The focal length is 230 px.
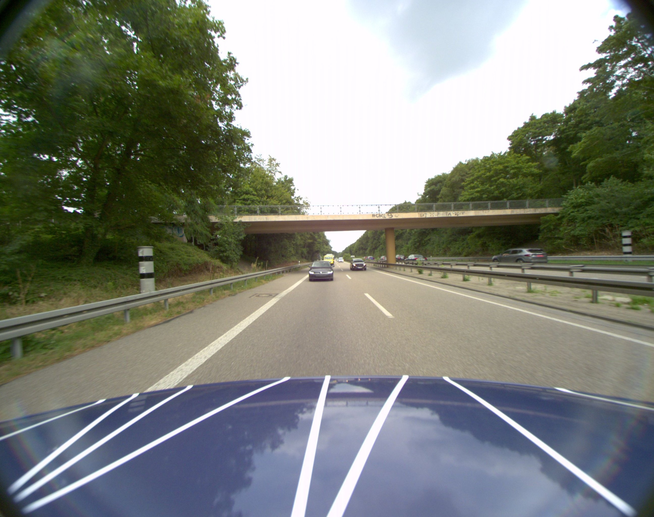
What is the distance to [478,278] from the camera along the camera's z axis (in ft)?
39.7

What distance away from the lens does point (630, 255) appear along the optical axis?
15.6m

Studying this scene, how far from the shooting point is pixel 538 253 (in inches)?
666

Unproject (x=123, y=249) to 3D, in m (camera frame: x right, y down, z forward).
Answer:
(-9.20, -0.51, 10.33)

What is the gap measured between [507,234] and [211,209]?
38.6 metres

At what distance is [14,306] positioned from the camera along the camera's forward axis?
263 inches

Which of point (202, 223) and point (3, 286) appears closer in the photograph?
point (3, 286)

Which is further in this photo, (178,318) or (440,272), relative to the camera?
(440,272)

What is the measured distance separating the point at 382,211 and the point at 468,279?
1407 centimetres

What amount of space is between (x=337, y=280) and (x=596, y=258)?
2070 cm

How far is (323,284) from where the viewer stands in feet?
48.0

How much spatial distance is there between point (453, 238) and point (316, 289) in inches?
1674

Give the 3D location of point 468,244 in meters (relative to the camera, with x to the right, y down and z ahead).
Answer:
(25.07, -2.87, 41.16)

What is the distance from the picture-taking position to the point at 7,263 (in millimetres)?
6532

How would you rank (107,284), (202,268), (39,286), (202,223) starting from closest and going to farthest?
(39,286), (107,284), (202,268), (202,223)

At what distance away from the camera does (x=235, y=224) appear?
21759mm

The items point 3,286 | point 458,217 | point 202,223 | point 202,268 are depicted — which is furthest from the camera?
point 458,217

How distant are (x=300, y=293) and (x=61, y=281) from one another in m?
8.73

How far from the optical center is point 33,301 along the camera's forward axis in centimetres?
693

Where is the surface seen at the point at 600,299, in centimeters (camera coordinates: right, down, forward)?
(755, 106, 638)

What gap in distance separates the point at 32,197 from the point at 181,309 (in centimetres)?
527

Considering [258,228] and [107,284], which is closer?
[107,284]

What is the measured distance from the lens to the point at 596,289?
5778 millimetres
